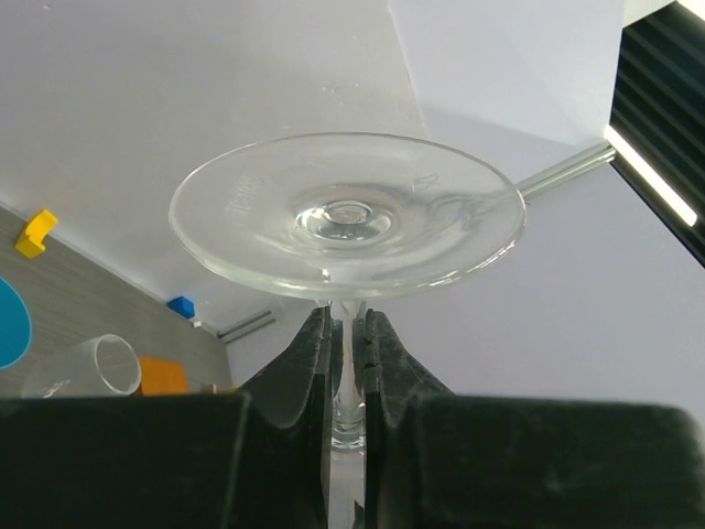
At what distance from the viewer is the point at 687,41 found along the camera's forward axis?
2285 mm

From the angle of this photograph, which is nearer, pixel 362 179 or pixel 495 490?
pixel 495 490

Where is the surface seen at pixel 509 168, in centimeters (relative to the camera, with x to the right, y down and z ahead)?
(32.1, -19.7, 96.8)

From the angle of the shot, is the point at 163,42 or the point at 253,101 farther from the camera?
the point at 253,101

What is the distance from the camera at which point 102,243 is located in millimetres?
768

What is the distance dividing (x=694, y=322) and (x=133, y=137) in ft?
3.106

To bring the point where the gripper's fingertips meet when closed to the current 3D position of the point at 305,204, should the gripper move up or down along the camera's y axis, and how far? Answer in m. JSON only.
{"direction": "up", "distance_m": 0.033}

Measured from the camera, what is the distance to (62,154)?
0.630 metres

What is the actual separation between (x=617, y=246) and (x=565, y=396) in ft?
1.032

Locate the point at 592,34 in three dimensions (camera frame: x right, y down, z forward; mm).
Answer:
(395, -379, 776)

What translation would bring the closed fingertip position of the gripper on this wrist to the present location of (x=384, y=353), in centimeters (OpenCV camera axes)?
(1.0, 0.1, -4.3)

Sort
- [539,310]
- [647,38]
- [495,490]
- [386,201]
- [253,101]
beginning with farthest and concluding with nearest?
[647,38]
[539,310]
[253,101]
[386,201]
[495,490]

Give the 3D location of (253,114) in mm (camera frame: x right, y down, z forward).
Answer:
(-141, -215, 680)

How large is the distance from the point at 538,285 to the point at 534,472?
37.86 inches

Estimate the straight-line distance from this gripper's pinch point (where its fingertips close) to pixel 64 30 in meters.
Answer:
0.557

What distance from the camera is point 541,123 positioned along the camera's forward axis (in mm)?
899

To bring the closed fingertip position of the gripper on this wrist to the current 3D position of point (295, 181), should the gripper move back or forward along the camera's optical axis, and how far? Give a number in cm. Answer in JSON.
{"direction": "back", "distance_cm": 3.0}

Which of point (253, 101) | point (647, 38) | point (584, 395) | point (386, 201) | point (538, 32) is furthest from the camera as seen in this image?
point (647, 38)

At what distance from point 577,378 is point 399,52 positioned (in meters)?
0.619

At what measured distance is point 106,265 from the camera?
0.799m

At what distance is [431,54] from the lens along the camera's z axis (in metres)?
0.700

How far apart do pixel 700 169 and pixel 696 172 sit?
33mm

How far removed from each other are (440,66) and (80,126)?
0.512 meters

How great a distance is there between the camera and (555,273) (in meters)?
0.926

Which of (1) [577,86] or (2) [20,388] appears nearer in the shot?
(2) [20,388]

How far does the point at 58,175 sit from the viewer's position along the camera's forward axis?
65.0 centimetres

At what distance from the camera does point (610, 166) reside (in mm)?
999
